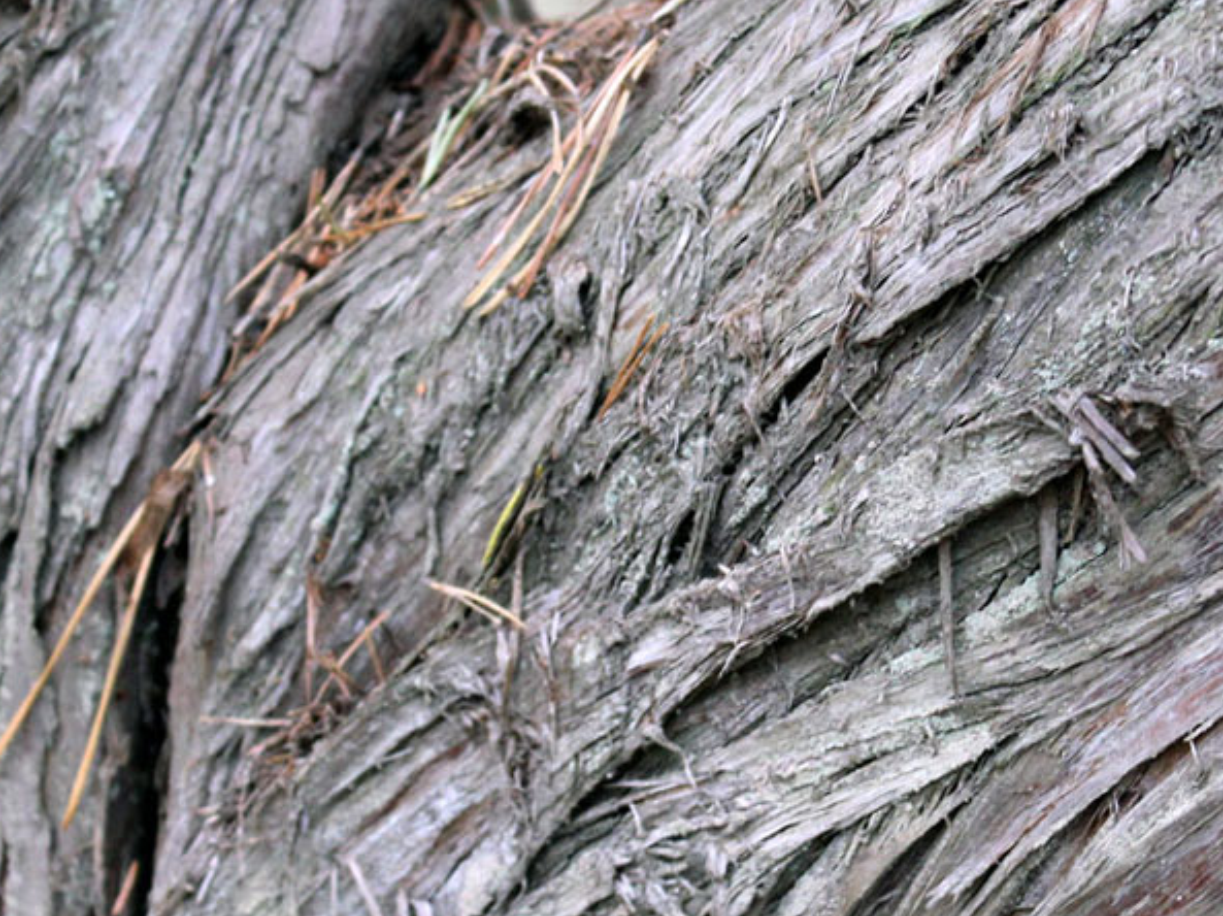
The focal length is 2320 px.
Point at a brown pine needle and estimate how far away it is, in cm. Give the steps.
Pixel: (108, 679)
Edge pixels: (64, 828), (151, 541)
Span in pixels = sqrt((151 - 64)^2 + (828 - 541)^2) = 300 px
Real span ≈ 4.5 cm
Depth = focal length * real span / span in pixels = 2320 * 4.5 / 300 = 34.8 cm
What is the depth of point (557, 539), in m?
0.321
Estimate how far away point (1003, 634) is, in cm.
29.1
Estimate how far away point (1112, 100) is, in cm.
28.4
